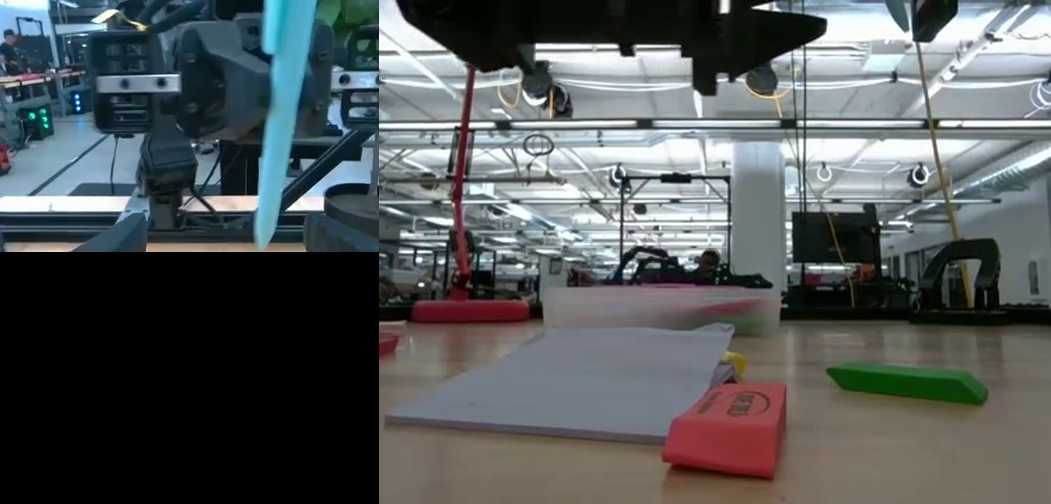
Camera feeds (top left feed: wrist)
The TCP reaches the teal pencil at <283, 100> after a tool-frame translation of 18 millimetres to the right, 42 millimetres up and 10 millimetres forward.
